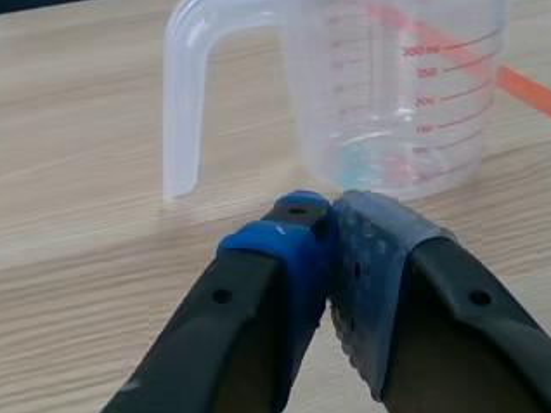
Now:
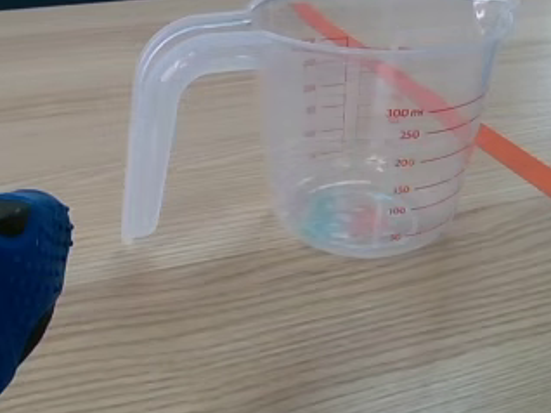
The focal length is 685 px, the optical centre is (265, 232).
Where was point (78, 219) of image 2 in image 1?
[124, 184]
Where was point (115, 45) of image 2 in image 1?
[154, 29]
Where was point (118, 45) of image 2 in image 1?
[158, 29]
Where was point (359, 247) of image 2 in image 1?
[390, 191]
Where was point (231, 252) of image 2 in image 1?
[268, 204]
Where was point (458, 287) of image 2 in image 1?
[489, 222]
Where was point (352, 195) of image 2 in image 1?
[379, 139]
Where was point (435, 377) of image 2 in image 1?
hidden
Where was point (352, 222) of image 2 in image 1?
[382, 167]
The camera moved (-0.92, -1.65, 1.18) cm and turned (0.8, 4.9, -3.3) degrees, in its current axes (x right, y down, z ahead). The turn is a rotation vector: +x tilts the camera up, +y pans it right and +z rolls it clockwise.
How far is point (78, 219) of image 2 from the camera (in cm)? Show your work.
Same point in image 1: (124, 184)
Lens distortion: small
With the camera's turn undone = (124, 184) rotated by (-0.8, -4.9, 3.3) degrees = (65, 183)
Disparity in y = 183 - 219 = -36 px
Pixels from centre = 183 - 232 = -49 px
Depth = (focal length * move down - pixels from centre * move ahead) / disparity = (685 * (-1.65) - (-49) * 1.18) / (-36) = (-1130.25 - (-57.82)) / (-36) = -1072.43 / (-36) = 29.8 cm
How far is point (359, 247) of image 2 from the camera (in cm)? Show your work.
Same point in image 1: (390, 191)
Lens distortion: small
With the camera's turn undone = (390, 191) rotated by (-0.8, -4.9, 3.3) degrees = (332, 207)
Disparity in y = 207 - 247 = -40 px
Pixels from centre = 207 - 232 = -25 px
Depth = (focal length * move down - pixels from centre * move ahead) / disparity = (685 * (-1.65) - (-25) * 1.18) / (-40) = (-1130.25 - (-29.5)) / (-40) = -1100.75 / (-40) = 27.5 cm
